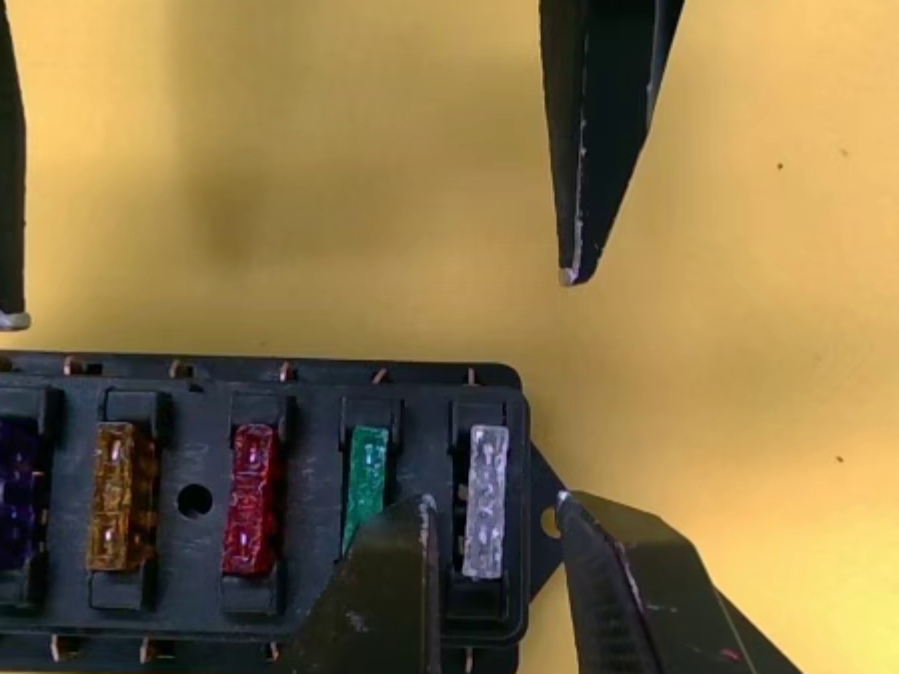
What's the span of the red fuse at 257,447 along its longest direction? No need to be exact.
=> 2 cm
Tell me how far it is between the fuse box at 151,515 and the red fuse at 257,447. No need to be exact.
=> 2 cm
